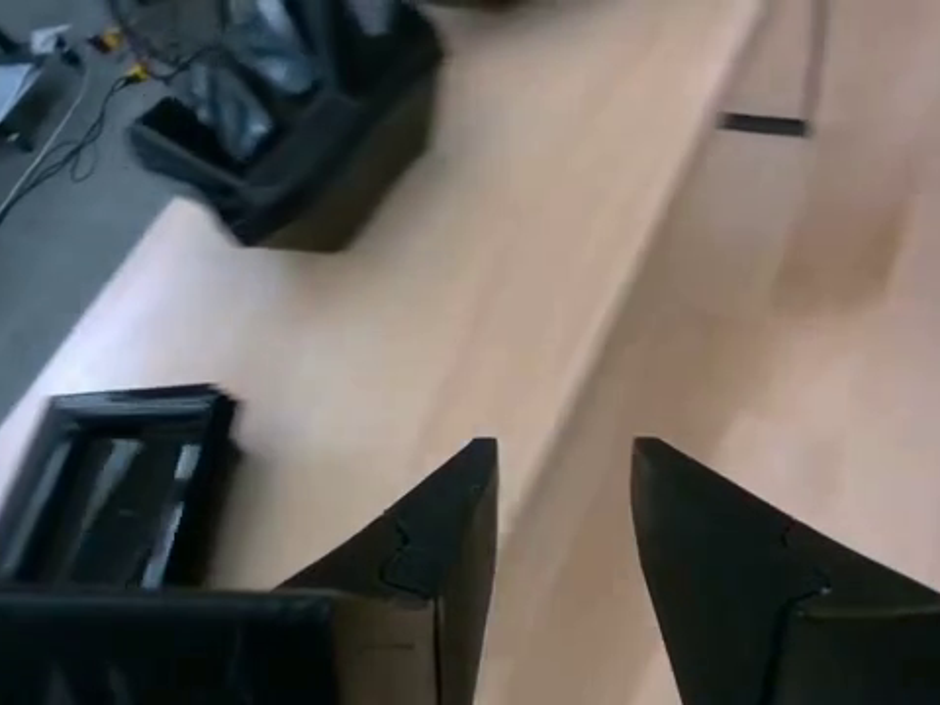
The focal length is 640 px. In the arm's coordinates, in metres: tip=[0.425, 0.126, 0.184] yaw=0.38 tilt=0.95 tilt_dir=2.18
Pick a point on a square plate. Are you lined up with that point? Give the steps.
Square plate: at (118, 480)
Spot straight below the gripper: (656, 637)
Offset right in the image ≈ -0.133 m
Offset up in the image ≈ 0.024 m
Image right, in the arm's axes = (cos(yaw), sin(yaw)) = (cos(0.38), sin(0.38)) = (0.929, 0.371)
Image up, in the arm's axes = (-sin(yaw), cos(yaw)) = (-0.371, 0.929)
Move = offset right × image right + offset up × image up = -0.133 × (0.929, 0.371) + 0.024 × (-0.371, 0.929) = (-0.132, -0.027) m
Goal = tip + move = (0.425, 0.126) + (-0.132, -0.027) = (0.293, 0.099) m
Length of the move = √((-0.132)² + (-0.027)²) = 0.135 m
Lined up (within 0.02 m)? 0.135 ≥ 0.02, so no
